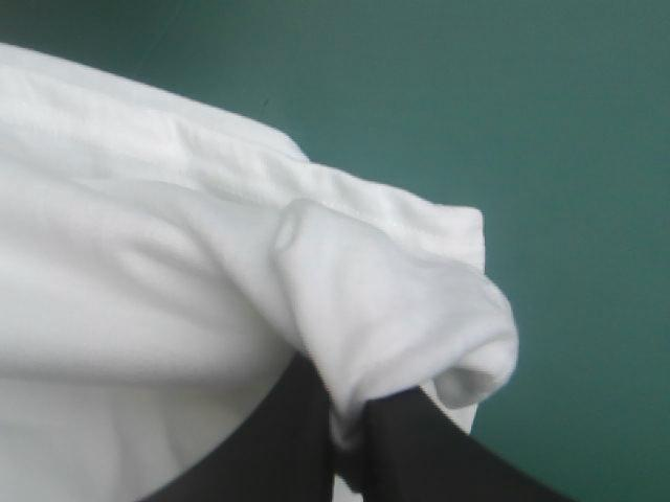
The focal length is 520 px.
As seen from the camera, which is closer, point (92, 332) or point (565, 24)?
point (92, 332)

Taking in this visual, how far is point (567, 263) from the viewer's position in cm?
19.3

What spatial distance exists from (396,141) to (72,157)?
107mm

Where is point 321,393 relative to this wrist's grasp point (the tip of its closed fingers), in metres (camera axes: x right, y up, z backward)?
(-0.003, 0.004, 0.034)

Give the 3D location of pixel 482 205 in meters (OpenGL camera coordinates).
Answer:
(0.055, 0.008, -0.191)

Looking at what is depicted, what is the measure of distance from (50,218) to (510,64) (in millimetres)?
163

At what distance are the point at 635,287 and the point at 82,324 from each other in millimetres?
189

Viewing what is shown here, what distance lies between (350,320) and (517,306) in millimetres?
104

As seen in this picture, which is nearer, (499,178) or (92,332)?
(92,332)

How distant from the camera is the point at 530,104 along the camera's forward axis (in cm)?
19.4

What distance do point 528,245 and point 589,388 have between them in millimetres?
58

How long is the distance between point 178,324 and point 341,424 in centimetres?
7.0

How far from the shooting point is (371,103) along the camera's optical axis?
18.9 cm

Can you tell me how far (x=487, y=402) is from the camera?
0.190 metres

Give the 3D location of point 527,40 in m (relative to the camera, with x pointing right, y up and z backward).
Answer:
(0.072, 0.070, -0.194)

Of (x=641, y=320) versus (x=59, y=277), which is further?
(x=641, y=320)

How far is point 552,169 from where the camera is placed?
19.3 cm

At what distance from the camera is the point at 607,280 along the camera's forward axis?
0.194 m

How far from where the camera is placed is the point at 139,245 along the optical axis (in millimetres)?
144

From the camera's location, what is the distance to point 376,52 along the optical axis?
19.0 centimetres

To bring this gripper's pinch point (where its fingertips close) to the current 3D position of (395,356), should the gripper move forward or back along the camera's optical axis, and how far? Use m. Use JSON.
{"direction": "back", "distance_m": 0.023}

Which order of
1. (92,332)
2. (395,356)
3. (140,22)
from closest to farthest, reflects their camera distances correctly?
(395,356) → (92,332) → (140,22)

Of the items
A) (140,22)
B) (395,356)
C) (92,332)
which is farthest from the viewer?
(140,22)

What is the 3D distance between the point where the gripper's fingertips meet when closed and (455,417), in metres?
0.079

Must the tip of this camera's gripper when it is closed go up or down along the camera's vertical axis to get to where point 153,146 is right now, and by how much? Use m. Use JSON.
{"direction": "up", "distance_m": 0.057}

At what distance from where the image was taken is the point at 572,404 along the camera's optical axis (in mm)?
192

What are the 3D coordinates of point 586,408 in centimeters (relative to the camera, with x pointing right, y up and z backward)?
(9.3, -6.7, -19.3)
